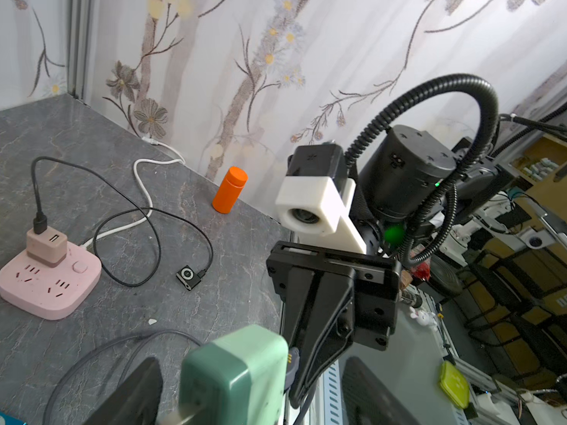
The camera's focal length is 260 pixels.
Tool tip moves 0.3 metres along its heading. Still short of the pink power strip at [47, 280] afterwards?
Answer: no
From the jaws, how far left or right is the pink power strip at [47, 280]?
Answer: left: 0.276 metres
